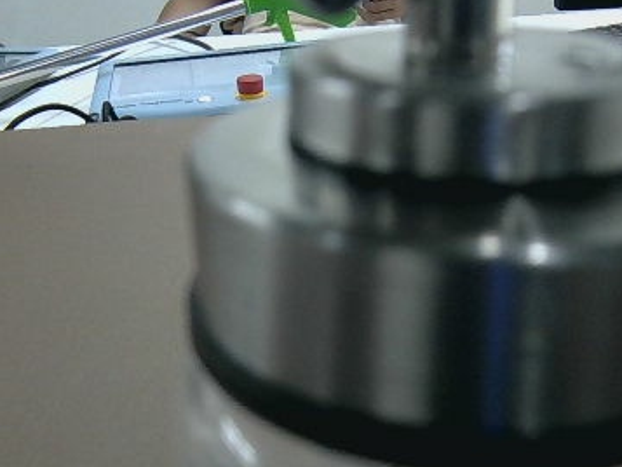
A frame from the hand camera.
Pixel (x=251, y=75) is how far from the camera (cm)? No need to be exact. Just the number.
90
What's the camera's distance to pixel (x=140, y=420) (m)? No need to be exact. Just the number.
0.31
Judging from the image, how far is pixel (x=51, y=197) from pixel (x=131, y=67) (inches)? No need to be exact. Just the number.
22
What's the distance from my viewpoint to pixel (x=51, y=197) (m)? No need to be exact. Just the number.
0.50
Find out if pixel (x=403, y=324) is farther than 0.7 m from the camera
No
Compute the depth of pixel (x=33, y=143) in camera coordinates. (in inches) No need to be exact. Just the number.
23
